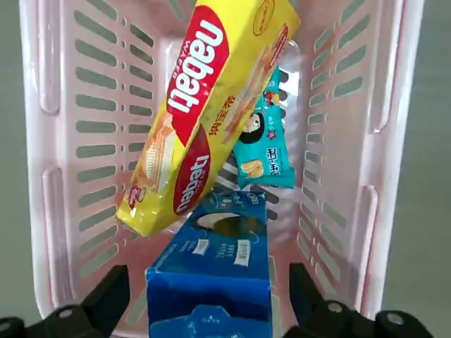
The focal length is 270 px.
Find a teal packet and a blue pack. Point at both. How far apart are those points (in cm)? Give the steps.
Teal packet: at (265, 144), depth ≈ 25.0 cm
Blue pack: at (211, 271), depth ≈ 12.8 cm
Gap across the image ≈ 8.3 cm
Depth gap = 25.0 - 12.8 = 12.2 cm
Straight-line distance = √(gap across the image² + depth gap²) = √(8.3² + 12.2²) = 14.8 cm
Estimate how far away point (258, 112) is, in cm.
24.9
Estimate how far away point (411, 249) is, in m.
0.291
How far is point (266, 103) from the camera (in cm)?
24.8
